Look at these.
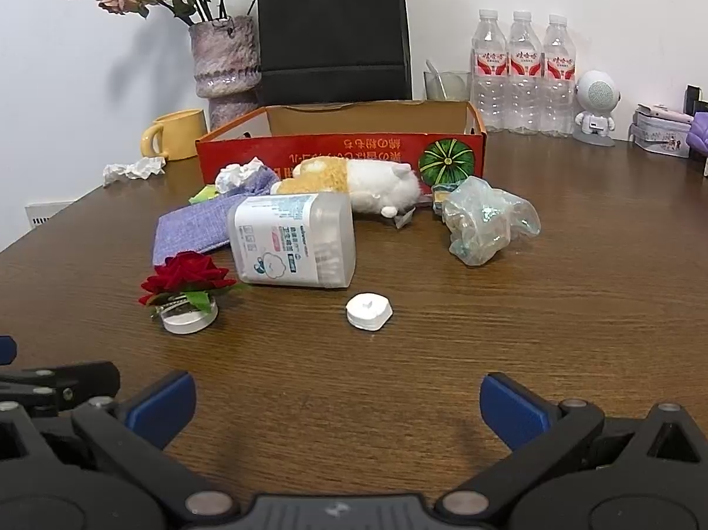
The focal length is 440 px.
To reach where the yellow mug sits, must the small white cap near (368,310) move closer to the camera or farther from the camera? Farther.
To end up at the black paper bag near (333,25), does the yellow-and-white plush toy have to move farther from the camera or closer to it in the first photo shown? Farther.
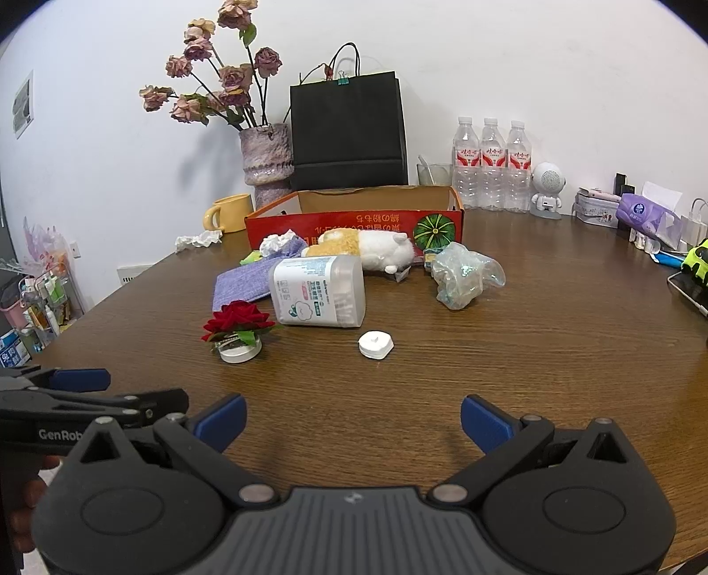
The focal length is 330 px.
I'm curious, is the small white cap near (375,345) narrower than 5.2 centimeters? Yep.
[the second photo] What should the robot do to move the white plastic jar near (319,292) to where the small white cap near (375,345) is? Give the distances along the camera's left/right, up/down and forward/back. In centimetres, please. 4.9 centimeters right, 4.6 centimeters down, 2.0 centimeters back.
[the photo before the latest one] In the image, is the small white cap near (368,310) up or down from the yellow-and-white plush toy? Down.
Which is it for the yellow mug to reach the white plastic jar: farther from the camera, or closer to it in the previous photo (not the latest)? Closer.
